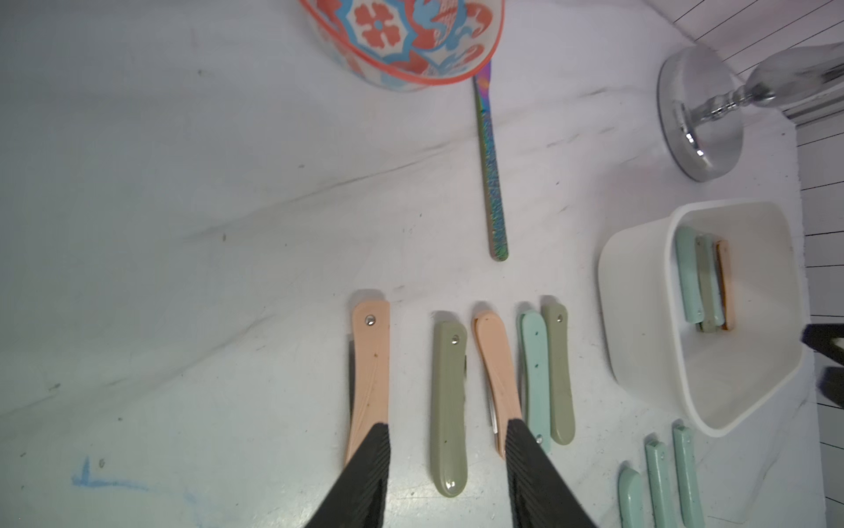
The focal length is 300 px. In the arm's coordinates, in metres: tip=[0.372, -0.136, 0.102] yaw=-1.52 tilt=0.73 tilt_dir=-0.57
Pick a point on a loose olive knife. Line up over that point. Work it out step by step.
Loose olive knife: pixel (449, 366)
Going straight down, the gripper lands at: (437, 433)
Error right in the picture ≈ 0.050 m
Error up in the picture ≈ 0.000 m
Picture right, in the arm's axes = (cos(yaw), sin(yaw)) = (cos(-1.52), sin(-1.52)) = (0.051, -0.999)
Picture up, in the arm's axes = (-sin(yaw), cos(yaw)) = (0.999, 0.051)
Move = error right × picture right + error up × picture up = 0.050 × (0.051, -0.999) + 0.000 × (0.999, 0.051) = (0.003, -0.050) m
Target = tip + move = (0.372, -0.136) + (0.003, -0.050) = (0.375, -0.186) m
Length of the move = √(0.003² + (-0.050)²) = 0.050 m
Lined up already (within 0.02 m)? 0.050 ≥ 0.02, so no
